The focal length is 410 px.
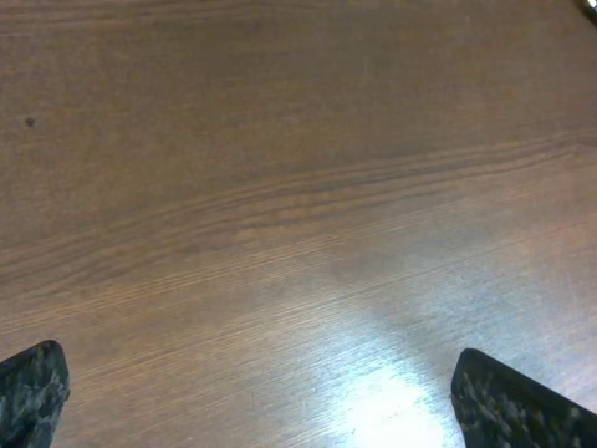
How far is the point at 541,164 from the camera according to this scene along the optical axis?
43.0cm

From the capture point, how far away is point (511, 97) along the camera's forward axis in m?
0.417

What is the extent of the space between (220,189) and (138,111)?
8.0cm

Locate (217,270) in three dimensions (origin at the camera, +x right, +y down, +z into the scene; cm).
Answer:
(-6.1, 3.5, 29.7)

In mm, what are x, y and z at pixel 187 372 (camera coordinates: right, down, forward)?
(-81, 108, 287)

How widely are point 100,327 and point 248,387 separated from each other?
117 millimetres

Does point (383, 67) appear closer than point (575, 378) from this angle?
Yes

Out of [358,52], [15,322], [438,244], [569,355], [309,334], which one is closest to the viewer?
[15,322]

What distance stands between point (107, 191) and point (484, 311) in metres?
0.350

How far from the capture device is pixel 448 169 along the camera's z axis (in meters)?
0.383

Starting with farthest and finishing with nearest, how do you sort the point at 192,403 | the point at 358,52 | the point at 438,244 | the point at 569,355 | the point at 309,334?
the point at 569,355, the point at 438,244, the point at 358,52, the point at 309,334, the point at 192,403

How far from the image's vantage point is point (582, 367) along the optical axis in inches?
17.63

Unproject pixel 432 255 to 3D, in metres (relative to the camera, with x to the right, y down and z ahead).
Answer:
(0.120, 0.029, 0.374)

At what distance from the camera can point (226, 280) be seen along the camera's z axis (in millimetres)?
300

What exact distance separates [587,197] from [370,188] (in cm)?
27.3

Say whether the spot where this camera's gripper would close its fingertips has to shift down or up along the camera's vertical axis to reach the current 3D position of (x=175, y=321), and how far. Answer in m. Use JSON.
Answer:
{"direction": "down", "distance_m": 0.036}

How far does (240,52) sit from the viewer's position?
1.011 feet

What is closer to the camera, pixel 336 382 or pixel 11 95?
pixel 11 95

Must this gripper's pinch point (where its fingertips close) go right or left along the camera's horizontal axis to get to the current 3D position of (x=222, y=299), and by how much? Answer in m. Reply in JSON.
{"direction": "left", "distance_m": 0.049}

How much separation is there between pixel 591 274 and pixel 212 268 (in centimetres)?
41.2

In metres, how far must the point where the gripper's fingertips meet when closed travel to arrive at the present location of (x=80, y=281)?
0.216

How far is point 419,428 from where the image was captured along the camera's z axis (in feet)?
1.197

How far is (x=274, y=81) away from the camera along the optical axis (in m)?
0.319

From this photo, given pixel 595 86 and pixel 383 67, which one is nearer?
pixel 383 67

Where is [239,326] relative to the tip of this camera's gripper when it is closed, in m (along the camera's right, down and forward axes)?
(-0.037, 0.044, 0.208)

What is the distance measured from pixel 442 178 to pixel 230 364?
24.7cm

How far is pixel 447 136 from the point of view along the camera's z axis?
1.259 ft
